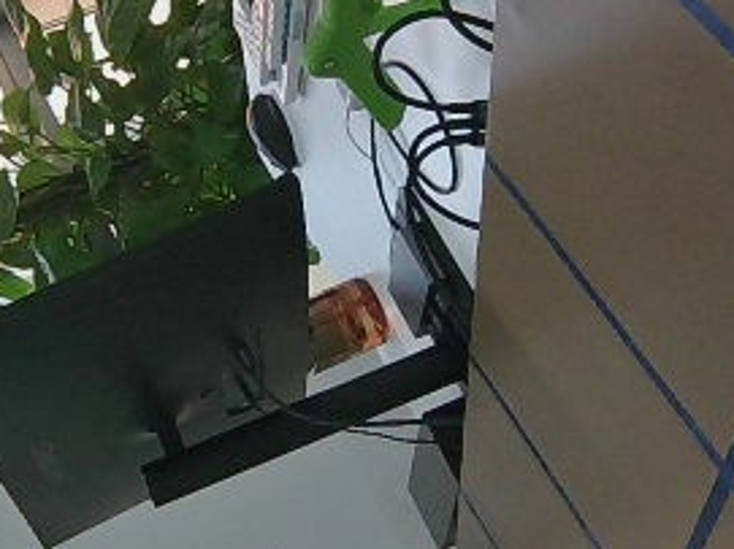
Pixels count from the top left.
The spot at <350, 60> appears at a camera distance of 0.892m.
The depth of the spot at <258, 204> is 0.973m.
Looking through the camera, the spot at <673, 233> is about 0.597m away.
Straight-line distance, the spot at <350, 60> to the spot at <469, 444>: 0.358m.
